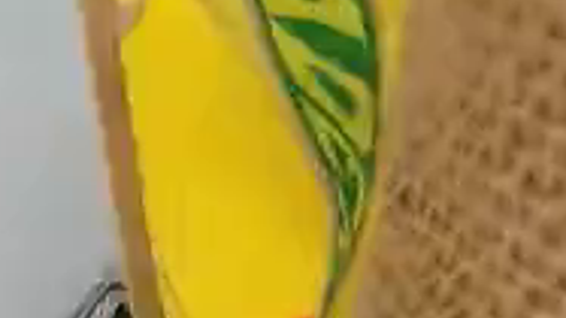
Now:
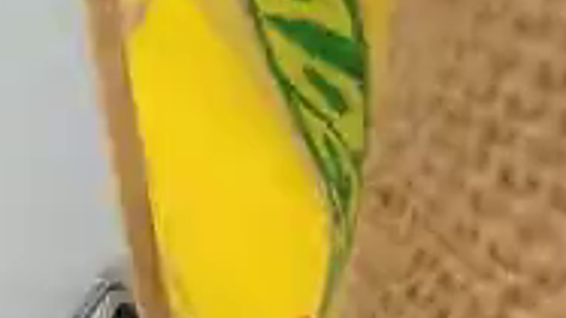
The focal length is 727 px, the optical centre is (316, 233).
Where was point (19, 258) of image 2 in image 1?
[19, 175]
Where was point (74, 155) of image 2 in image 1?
[77, 64]
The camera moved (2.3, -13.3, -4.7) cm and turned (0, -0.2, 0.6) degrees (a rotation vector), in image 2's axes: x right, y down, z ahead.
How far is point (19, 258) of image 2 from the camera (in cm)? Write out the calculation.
Same point in image 1: (19, 175)
Lens distortion: small
With the camera's turn undone = (19, 175) rotated by (0, 0.2, -0.6) degrees = (21, 178)
Shift in y = 178 - 258 = -80 px
Pixels from centre = 178 - 233 = -55 px
Depth = (focal length * move down - pixels from centre * move ahead) / shift = (727 * (-13.3) - (-55) * (-4.7)) / (-80) = (-9669.1 - 258.5) / (-80) = -9927.6 / (-80) = 124.1 cm
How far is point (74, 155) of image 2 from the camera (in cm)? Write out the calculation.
Same point in image 1: (77, 64)
Lens distortion: small
With the camera's turn undone = (77, 64) rotated by (0, 0.2, -0.6) degrees = (78, 67)
Shift in y = 67 - 155 = -88 px
Pixels from centre = 67 - 233 = -166 px
Depth = (focal length * move down - pixels from centre * move ahead) / shift = (727 * (-13.3) - (-166) * (-4.7)) / (-88) = (-9669.1 - 780.2) / (-88) = -10449.3 / (-88) = 118.7 cm
